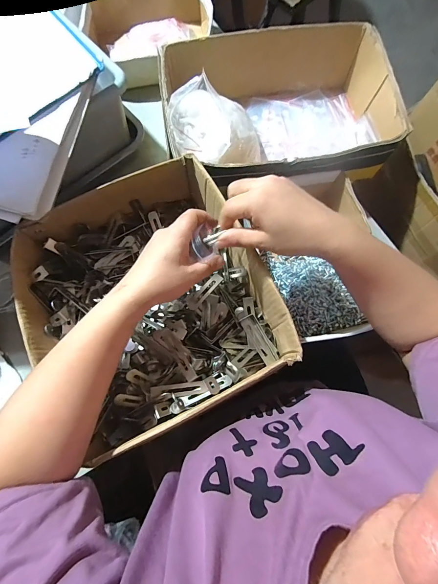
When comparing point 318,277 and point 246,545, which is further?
point 318,277

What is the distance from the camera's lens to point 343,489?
0.23 meters

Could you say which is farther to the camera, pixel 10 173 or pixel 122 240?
pixel 122 240

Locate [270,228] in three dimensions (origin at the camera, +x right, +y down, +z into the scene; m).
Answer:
(0.050, -0.061, 0.276)

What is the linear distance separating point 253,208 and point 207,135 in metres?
0.23

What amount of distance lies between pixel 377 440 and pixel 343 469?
0.04m

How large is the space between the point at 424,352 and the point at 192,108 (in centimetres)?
44.3

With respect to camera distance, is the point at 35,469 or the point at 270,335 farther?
the point at 270,335

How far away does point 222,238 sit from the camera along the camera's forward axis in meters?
0.31

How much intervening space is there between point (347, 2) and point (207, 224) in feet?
4.85

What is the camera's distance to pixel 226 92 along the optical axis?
54.2cm

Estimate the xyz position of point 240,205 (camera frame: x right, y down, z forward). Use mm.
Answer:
(21, -84, 281)

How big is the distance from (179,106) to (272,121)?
17.9 cm

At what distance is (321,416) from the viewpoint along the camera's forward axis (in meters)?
0.30

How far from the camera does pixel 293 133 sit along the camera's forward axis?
50.7 cm

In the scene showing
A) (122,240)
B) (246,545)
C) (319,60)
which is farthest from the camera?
(319,60)

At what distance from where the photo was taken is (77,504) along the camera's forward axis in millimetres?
239

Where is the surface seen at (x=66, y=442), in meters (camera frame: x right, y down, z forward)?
(-0.136, 0.134, 0.255)

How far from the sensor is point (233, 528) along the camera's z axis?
0.21 metres

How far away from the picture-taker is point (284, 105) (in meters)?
0.53

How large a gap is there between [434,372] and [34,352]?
42.2cm

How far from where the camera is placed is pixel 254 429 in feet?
1.04

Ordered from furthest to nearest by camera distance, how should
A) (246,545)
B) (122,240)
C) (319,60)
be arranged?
1. (319,60)
2. (122,240)
3. (246,545)
